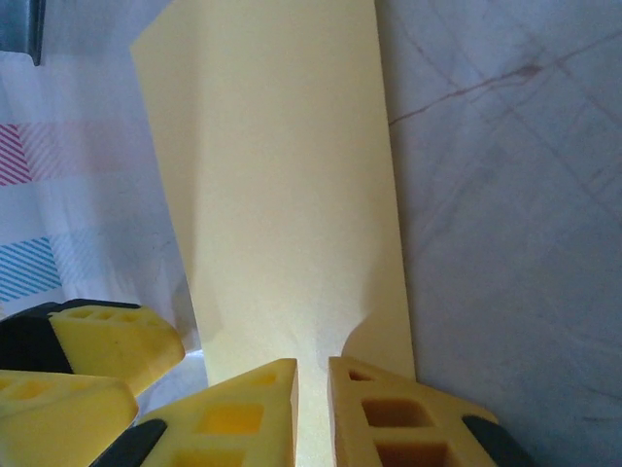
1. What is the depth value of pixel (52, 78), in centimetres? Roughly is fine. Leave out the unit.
26
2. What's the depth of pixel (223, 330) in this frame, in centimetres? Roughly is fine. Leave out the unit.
14
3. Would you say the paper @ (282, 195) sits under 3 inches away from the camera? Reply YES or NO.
NO
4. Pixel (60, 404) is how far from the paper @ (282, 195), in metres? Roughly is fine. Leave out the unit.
0.10
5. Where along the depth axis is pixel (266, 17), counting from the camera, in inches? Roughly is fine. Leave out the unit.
3
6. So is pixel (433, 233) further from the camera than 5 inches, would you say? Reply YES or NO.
NO
